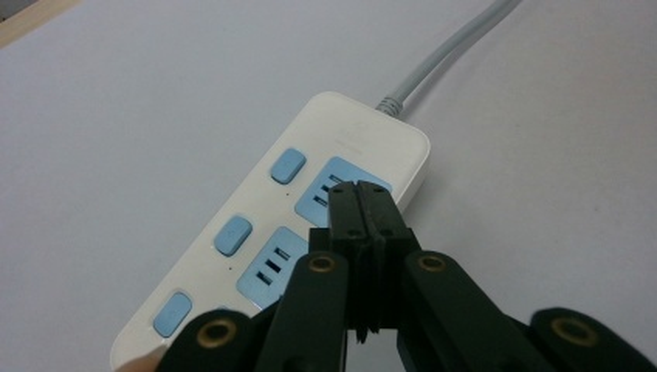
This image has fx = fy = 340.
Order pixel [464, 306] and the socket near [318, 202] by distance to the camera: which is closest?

pixel [464, 306]

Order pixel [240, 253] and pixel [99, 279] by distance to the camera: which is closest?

pixel [240, 253]

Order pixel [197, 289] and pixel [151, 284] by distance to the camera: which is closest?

pixel [197, 289]

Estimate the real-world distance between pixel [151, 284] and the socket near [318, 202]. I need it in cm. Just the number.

11.1

